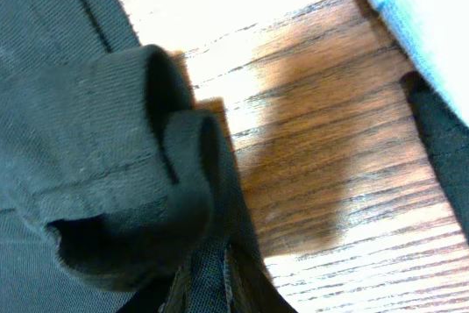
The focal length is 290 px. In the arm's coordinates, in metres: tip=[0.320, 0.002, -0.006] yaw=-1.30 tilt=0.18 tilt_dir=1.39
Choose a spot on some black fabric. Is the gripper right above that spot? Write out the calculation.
Black fabric: pixel (458, 150)
Going straight down, the gripper lands at: (206, 258)
Error right in the picture ≈ 0.064 m
Error up in the picture ≈ 0.043 m
Picture right, in the arm's axes = (cos(yaw), sin(yaw)) = (cos(-1.30), sin(-1.30)) = (0.267, -0.964)
Picture up, in the arm's axes = (-sin(yaw), cos(yaw)) = (0.964, 0.267)
Move = error right × picture right + error up × picture up = 0.064 × (0.267, -0.964) + 0.043 × (0.964, 0.267) = (0.059, -0.050) m
New position = tip + move = (0.320, 0.002) + (0.059, -0.050) = (0.379, -0.048) m
Length of the move = √(0.059² + (-0.050)²) = 0.077 m
Lined up (within 0.02 m)? 0.077 ≥ 0.02, so no
